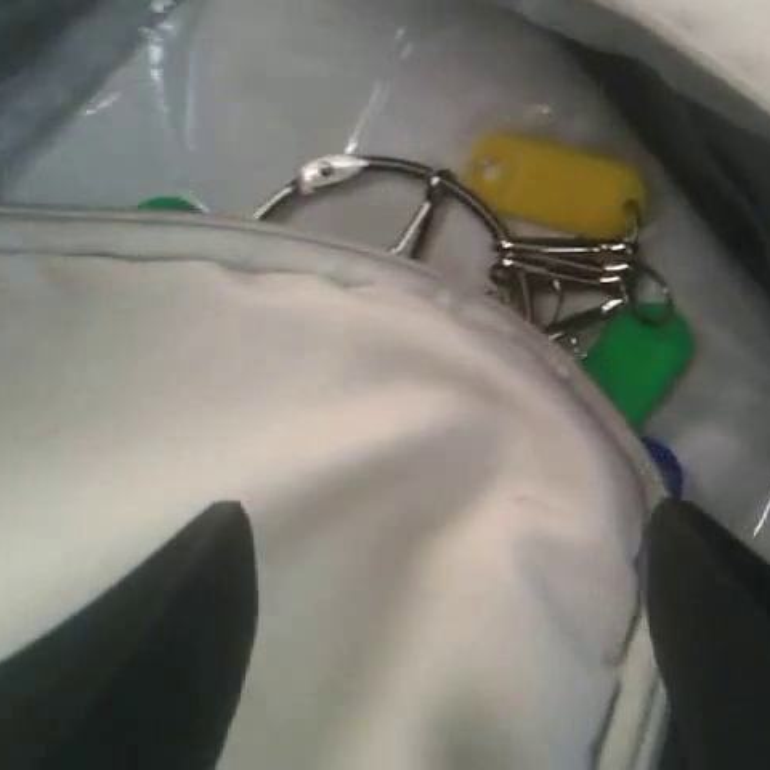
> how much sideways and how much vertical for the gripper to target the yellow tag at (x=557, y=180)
2.8 centimeters to the right, 4.4 centimeters up
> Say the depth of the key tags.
20.3 centimeters
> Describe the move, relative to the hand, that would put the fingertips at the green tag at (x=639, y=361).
4.9 centimeters to the right, 0.1 centimeters up, 8.8 centimeters forward
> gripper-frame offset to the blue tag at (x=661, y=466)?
5.4 centimeters to the right, 2.3 centimeters down, 7.5 centimeters forward
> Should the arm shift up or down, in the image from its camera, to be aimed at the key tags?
up
